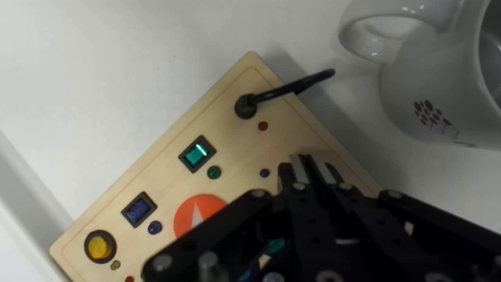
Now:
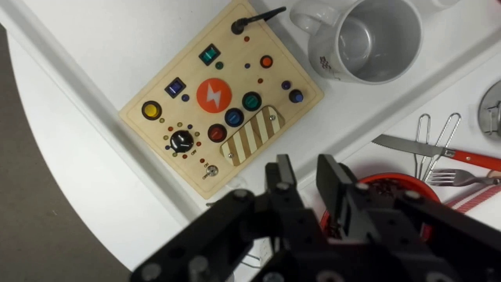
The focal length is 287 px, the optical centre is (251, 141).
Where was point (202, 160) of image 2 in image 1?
out of view
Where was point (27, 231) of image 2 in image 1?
out of view
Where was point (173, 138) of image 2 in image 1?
out of view
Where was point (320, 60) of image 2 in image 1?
[415, 109]
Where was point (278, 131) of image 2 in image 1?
hidden
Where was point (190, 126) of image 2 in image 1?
hidden
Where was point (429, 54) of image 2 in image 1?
out of view
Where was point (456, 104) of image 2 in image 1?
out of view
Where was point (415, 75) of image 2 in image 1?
out of view
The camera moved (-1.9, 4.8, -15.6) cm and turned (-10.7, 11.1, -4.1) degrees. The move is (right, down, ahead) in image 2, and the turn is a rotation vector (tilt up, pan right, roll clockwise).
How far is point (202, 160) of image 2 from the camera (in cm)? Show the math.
In image 1: out of view, so can't triangulate
Depth ≈ 34.9 cm
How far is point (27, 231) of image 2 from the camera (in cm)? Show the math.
In image 1: out of view, so can't triangulate
Depth ≈ 128.0 cm
